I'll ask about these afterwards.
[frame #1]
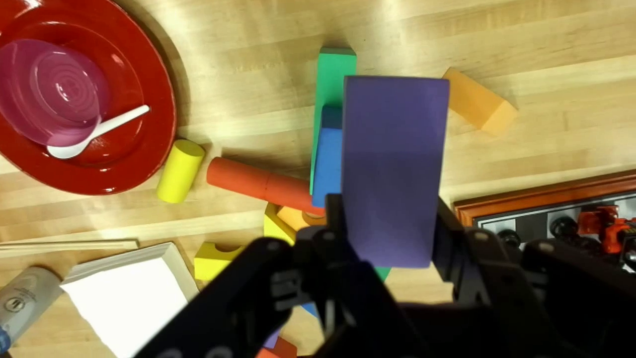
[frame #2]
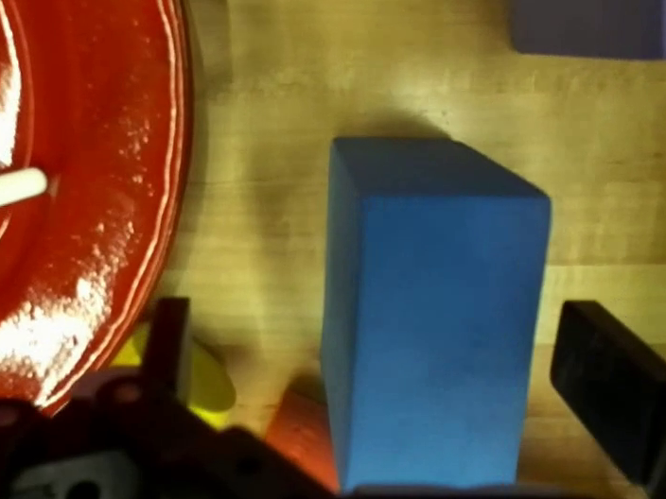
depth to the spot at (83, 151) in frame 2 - 18.7 cm
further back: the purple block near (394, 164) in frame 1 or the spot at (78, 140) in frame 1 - the spot at (78, 140) in frame 1
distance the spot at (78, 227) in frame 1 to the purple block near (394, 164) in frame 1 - 54.7 cm
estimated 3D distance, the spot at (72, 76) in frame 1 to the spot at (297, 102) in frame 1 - 26.6 cm
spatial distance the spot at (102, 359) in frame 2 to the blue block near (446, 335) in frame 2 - 10.4 cm
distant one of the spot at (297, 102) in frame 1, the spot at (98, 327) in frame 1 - the spot at (98, 327) in frame 1
